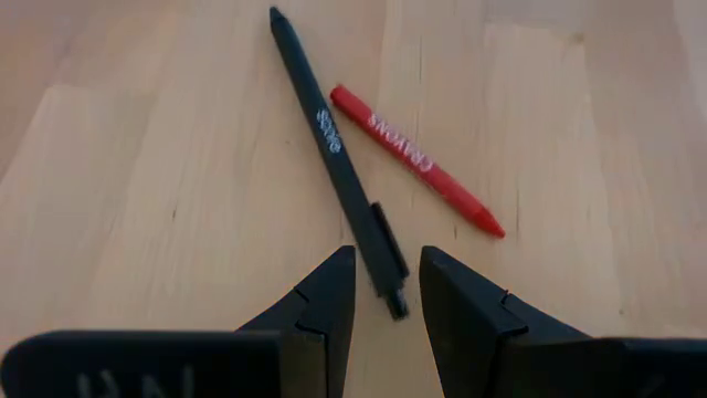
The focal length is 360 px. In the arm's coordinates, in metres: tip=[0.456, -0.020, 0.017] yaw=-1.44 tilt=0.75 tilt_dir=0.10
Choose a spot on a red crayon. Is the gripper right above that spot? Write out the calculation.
Red crayon: at (414, 160)
Spot straight below the gripper: (385, 274)
Error right in the image ~ 0.013 m
Error up in the image ~ 0.045 m
Image right, in the arm's axes = (cos(yaw), sin(yaw)) = (cos(-1.44), sin(-1.44)) = (0.130, -0.991)
Image up, in the arm's axes = (-sin(yaw), cos(yaw)) = (0.991, 0.130)
Move = error right * image right + error up * image up = 0.013 * (0.130, -0.991) + 0.045 * (0.991, 0.130) = (0.046, -0.007) m
Goal = tip + move = (0.456, -0.020) + (0.046, -0.007) = (0.502, -0.027) m
Length of the move = sqrt(0.046**2 + (-0.007)**2) = 0.047 m
Lined up (within 0.02 m)? 0.047 >= 0.02, so no
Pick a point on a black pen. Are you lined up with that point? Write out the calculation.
Black pen: at (330, 144)
Spot straight below the gripper: (385, 274)
Error right in the image ~ -0.020 m
Error up in the image ~ 0.050 m
Image right, in the arm's axes = (cos(yaw), sin(yaw)) = (cos(-1.44), sin(-1.44)) = (0.130, -0.991)
Image up, in the arm's axes = (-sin(yaw), cos(yaw)) = (0.991, 0.130)
Move = error right * image right + error up * image up = -0.020 * (0.130, -0.991) + 0.050 * (0.991, 0.130) = (0.047, 0.026) m
Goal = tip + move = (0.456, -0.020) + (0.047, 0.026) = (0.503, 0.006) m
Length of the move = sqrt(0.047**2 + 0.026**2) = 0.054 m
Lined up (within 0.02 m)? 0.054 >= 0.02, so no
